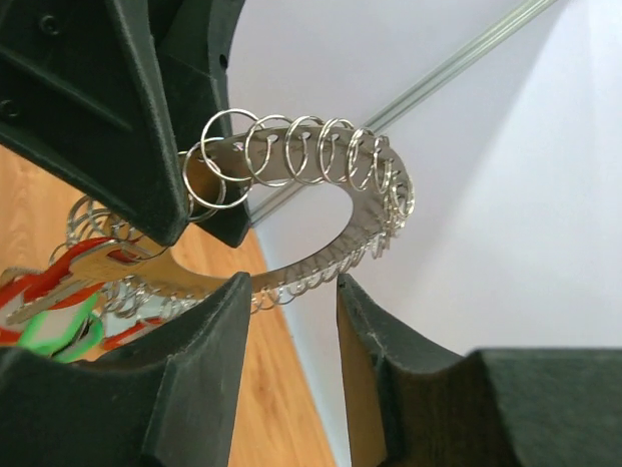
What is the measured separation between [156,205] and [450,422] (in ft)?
0.32

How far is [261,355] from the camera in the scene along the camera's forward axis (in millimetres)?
723

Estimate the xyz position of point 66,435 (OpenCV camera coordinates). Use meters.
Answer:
(-0.026, 0.021, 0.041)

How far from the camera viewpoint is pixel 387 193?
0.16 metres

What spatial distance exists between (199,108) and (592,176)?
733mm

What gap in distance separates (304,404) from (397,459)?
74.1 cm

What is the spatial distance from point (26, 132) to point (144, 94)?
0.145 ft

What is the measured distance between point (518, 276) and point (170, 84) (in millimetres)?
680

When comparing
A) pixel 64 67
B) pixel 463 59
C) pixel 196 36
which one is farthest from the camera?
pixel 463 59

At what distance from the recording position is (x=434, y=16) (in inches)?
30.81

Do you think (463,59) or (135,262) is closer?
(135,262)

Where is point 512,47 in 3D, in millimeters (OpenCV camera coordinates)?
(428, -395, 819)

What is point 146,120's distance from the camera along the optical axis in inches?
4.49

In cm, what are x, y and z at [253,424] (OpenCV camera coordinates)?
(-8.8, 29.5, 60.0)

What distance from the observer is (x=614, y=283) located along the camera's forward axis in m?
0.60

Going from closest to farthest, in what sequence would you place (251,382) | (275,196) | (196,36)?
(196,36) → (251,382) → (275,196)

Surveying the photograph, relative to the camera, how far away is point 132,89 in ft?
0.38

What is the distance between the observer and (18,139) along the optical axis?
121 millimetres

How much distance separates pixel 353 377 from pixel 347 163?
0.234 feet

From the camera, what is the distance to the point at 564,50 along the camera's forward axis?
75.7 centimetres

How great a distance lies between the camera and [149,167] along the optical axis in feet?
0.37

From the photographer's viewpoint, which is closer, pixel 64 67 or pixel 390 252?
pixel 64 67

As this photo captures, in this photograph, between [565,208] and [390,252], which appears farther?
[390,252]
